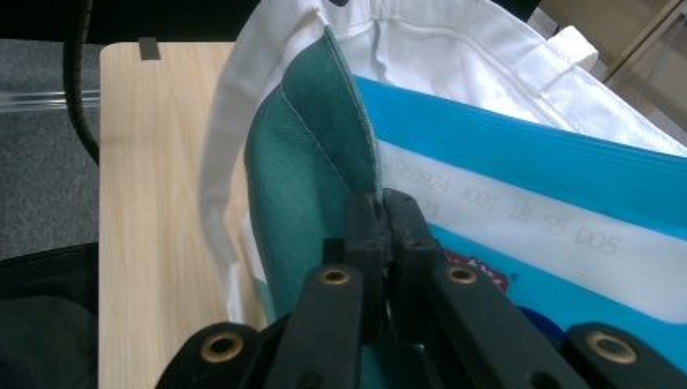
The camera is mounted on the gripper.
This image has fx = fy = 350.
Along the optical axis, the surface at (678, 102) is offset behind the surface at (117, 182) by 103 cm.
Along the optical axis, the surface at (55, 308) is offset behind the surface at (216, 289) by 6 cm.
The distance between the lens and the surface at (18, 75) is 118 cm.
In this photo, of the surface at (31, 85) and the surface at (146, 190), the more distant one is the surface at (31, 85).
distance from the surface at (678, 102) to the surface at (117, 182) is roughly 185 cm
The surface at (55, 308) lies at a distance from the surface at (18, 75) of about 128 cm.
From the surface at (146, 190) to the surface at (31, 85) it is 127 cm.
